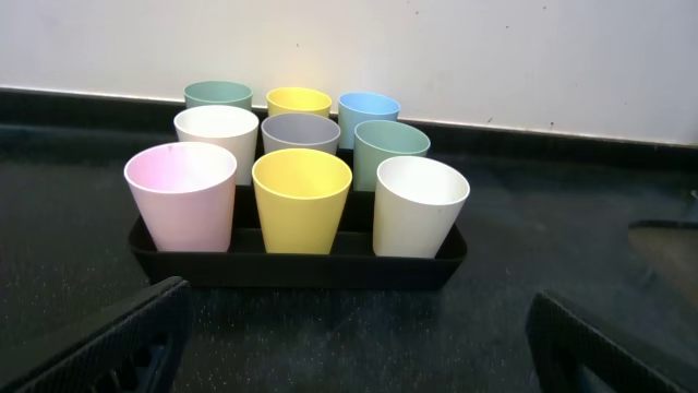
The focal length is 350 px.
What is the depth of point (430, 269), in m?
0.288
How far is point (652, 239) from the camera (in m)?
0.418
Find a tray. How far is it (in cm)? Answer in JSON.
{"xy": [241, 268], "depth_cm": 27.0}
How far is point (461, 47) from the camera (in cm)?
45.7
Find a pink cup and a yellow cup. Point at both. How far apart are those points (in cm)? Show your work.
Pink cup: pixel (180, 174), depth ≈ 29.0 cm
Yellow cup: pixel (301, 176), depth ≈ 31.3 cm
Offset across the image ≈ 9.7 cm
Depth offset = 31.3 − 29.0 = 2.3 cm
Straight-line distance = √(offset across the image² + depth offset²) = √(9.7² + 2.3²) = 10.0 cm
